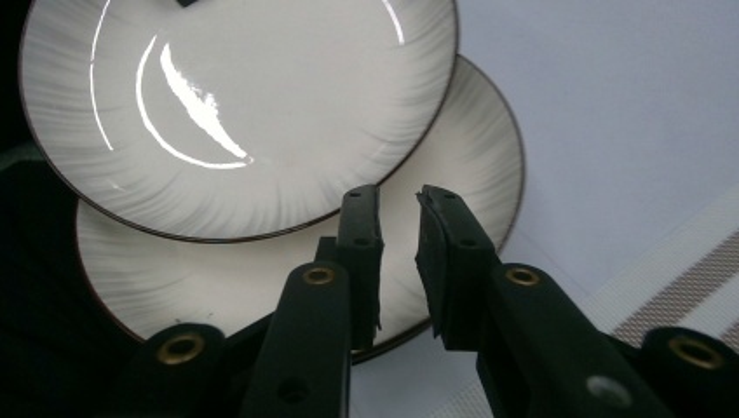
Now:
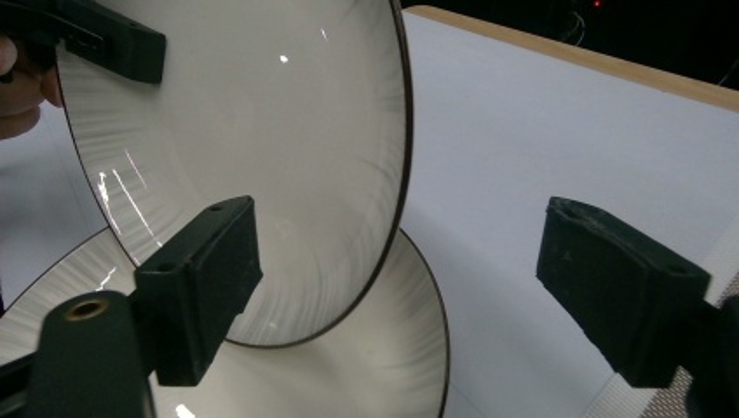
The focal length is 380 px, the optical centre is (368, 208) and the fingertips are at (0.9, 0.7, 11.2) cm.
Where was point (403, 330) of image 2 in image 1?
[472, 166]
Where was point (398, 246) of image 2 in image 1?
[467, 83]
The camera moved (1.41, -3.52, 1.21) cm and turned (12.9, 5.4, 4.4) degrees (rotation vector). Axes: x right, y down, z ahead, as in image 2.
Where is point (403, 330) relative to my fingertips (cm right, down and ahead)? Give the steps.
In image 1: (472, 166)
Lens distortion: small
Corrected for the turn = (472, 166) rotated by (-12.9, -5.4, -4.4) degrees = (434, 246)
Disparity in y = 246 - 330 = -84 px
Pixels from centre = 246 - 208 = 38 px
Depth = (focal length · move down - pixels from centre · move ahead) / disparity = (380 · (-3.52) - 38 · 1.21) / (-84) = (-1337.6 - 45.98) / (-84) = -1383.58 / (-84) = 16.5 cm
Right of the camera = (x - centre x) · depth / focal length = (403 - 368) · 16.5 / 380 = 1.5 cm
Down from the camera = (y - centre y) · depth / focal length = (330 - 208) · 16.5 / 380 = 5.3 cm
From the fingertips = (right, down, depth) - fingertips = (1.5, 5.3, 16.5) - (0.9, 0.7, 11.2) = (0.6, 4.6, 5.3) cm
Would the fingertips close on that exact spot? no
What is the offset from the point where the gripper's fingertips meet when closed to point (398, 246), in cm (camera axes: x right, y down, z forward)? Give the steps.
In image 1: (467, 83)
Lens distortion: small
Corrected for the turn = (467, 83) rotated by (-12.9, -5.4, -4.4) degrees = (420, 169)
Disparity in y = 169 - 246 = -77 px
Pixels from centre = 169 - 208 = -39 px
Depth = (focal length · move down - pixels from centre · move ahead) / disparity = (380 · (-3.52) - (-39) · 1.21) / (-77) = (-1337.6 - (-47.19)) / (-77) = -1290.41 / (-77) = 16.8 cm
Right of the camera = (x - centre x) · depth / focal length = (398 - 368) · 16.8 / 380 = 1.3 cm
Down from the camera = (y - centre y) · depth / focal length = (246 - 208) · 16.8 / 380 = 1.7 cm
From the fingertips = (right, down, depth) - fingertips = (1.3, 1.7, 16.8) - (0.9, 0.7, 11.2) = (0.4, 1.0, 5.6) cm
Would the fingertips close on that exact spot? no
